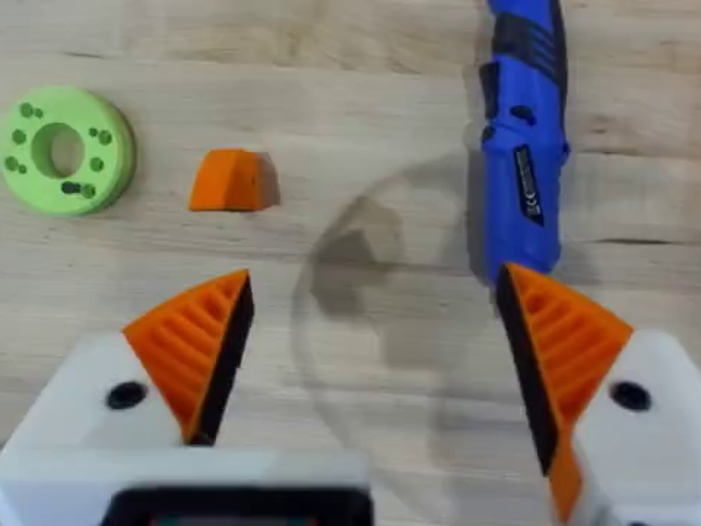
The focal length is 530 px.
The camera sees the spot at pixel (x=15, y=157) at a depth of 372 mm.
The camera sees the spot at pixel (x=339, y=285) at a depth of 384 mm.
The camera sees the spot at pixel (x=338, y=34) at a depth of 369 mm.
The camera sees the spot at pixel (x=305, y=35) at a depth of 371 mm.
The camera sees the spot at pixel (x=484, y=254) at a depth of 374 mm.
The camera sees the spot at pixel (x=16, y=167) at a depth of 381 mm.
